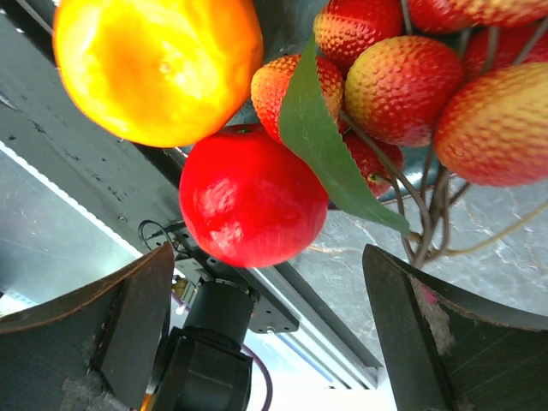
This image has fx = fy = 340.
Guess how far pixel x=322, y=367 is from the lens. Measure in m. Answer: 0.491m.
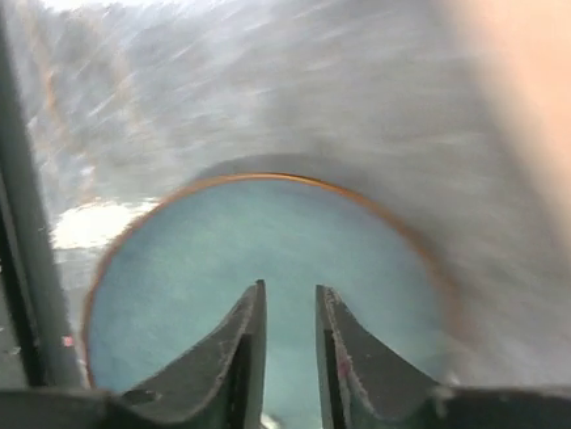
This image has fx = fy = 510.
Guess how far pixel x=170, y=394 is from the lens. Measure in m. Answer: 0.077m.
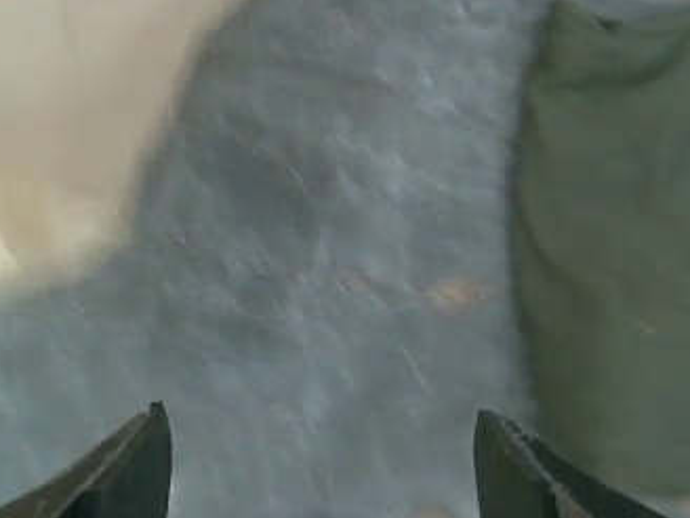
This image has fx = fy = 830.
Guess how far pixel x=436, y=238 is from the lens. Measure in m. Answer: 0.372m.
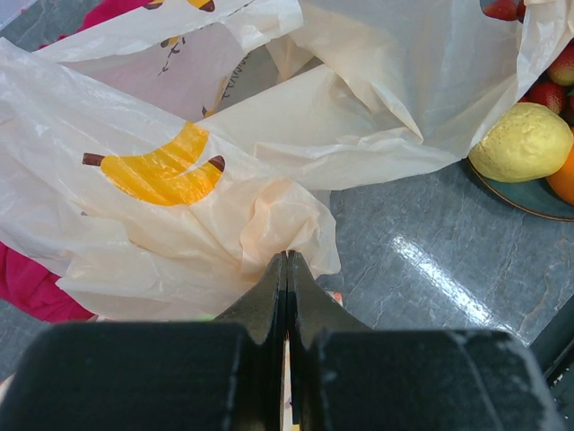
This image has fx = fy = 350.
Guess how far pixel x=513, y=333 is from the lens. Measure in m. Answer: 0.339m.
